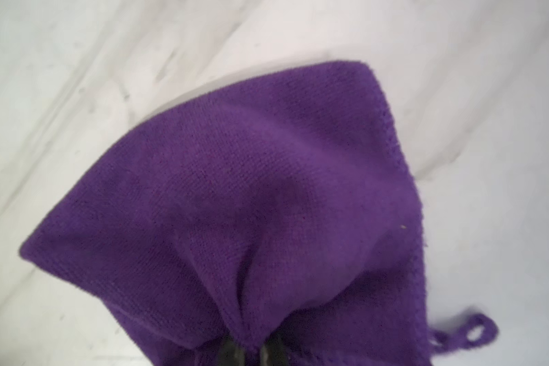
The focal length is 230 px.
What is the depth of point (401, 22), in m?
0.089
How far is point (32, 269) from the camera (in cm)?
11.6
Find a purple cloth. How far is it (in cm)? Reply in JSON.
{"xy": [239, 224], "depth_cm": 9.0}
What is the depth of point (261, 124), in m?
0.090
